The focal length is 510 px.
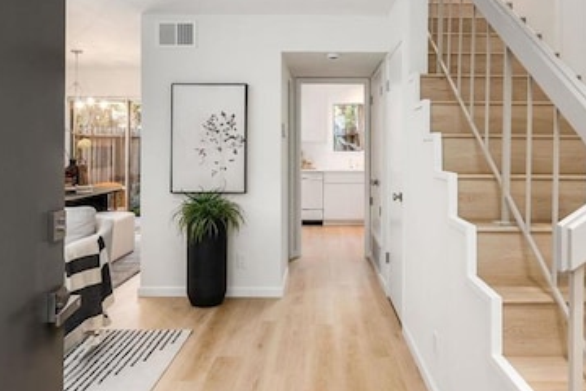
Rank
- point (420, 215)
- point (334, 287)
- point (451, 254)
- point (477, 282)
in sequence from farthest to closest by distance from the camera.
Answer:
point (334, 287) → point (420, 215) → point (451, 254) → point (477, 282)

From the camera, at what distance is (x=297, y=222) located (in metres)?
5.93

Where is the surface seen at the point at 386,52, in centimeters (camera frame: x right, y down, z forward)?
(78, -118, 411)

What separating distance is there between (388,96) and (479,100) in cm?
115

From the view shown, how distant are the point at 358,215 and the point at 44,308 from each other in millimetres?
7804

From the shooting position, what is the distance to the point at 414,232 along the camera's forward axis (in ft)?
9.56

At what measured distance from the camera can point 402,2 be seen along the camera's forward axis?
10.9 ft

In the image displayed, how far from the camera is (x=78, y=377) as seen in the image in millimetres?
2847

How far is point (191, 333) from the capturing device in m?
3.49

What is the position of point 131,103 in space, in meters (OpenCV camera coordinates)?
(-2.57, -1.49, 8.31)

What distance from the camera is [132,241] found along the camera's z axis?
21.1 ft

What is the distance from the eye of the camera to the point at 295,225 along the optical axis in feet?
19.4

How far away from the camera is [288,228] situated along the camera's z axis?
5.60m

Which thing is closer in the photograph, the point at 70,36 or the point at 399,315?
the point at 399,315

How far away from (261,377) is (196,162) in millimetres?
2026

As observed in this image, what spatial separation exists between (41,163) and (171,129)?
3202 millimetres

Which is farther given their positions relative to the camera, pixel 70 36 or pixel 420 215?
pixel 70 36

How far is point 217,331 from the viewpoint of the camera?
139 inches

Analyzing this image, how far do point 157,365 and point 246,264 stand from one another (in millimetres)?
1484

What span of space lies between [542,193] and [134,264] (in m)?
4.59

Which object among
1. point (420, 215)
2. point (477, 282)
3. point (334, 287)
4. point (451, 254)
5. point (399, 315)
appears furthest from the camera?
point (334, 287)

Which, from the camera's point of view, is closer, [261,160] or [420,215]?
[420,215]

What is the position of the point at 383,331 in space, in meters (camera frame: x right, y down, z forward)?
(0.62, 0.92, 3.45)
